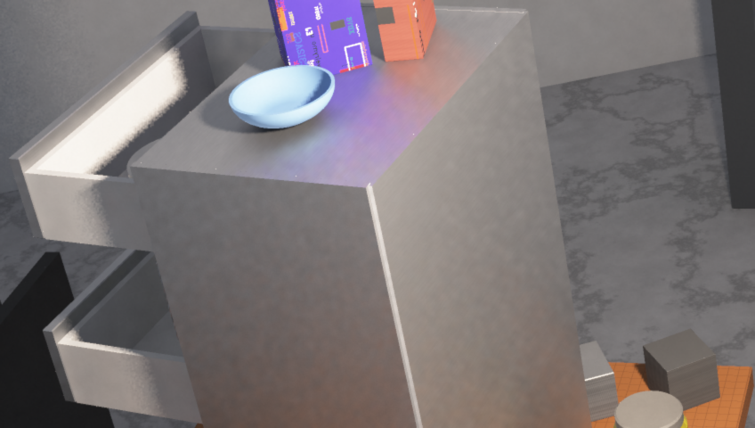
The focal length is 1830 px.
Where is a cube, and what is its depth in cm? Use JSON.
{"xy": [683, 368], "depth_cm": 195.9}
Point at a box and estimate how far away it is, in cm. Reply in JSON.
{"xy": [598, 382], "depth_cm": 197.4}
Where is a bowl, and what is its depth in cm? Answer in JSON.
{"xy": [282, 95], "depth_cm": 166.3}
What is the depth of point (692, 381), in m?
1.97
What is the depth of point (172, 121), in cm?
188.5
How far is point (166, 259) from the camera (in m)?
1.65
